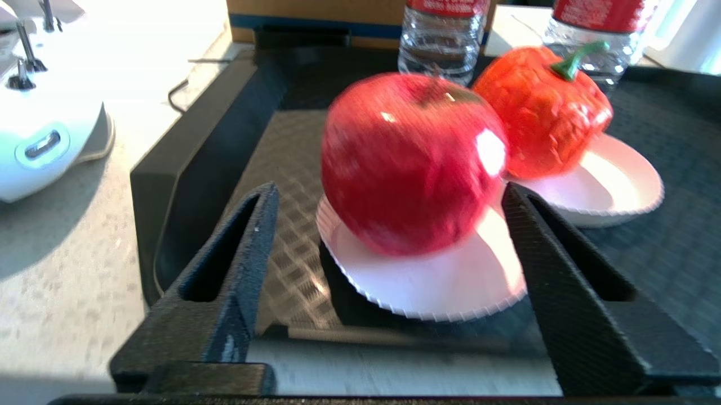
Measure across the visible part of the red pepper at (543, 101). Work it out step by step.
Actual span ~ 7.4 cm
Edges: (520, 47), (573, 169)
Span in the image = sqrt((573 - 520)**2 + (169 - 47)**2) = 133 px
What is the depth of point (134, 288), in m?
0.16
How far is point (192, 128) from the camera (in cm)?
20.4
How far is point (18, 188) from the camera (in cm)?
16.7
